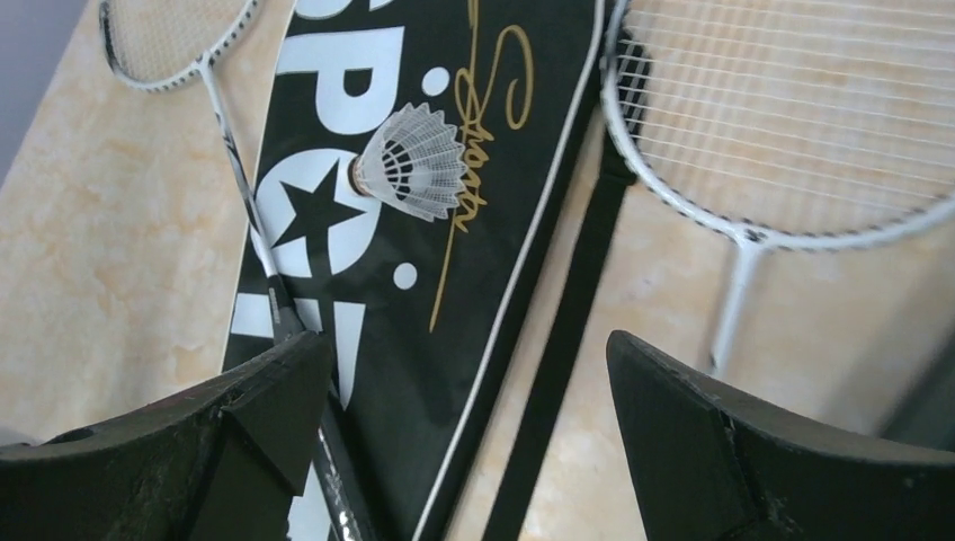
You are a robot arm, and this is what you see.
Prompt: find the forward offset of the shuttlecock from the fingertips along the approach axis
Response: 0.160 meters.

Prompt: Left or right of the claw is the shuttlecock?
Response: Left.

